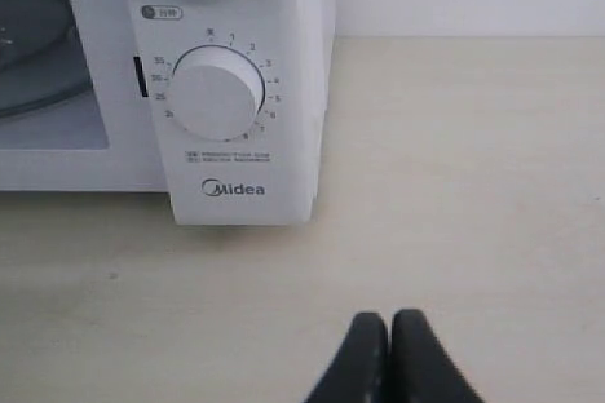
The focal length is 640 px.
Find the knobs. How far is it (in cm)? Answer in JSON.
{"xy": [217, 93], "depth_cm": 31.6}
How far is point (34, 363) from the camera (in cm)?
32.1
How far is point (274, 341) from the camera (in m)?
0.34
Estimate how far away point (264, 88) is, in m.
0.33
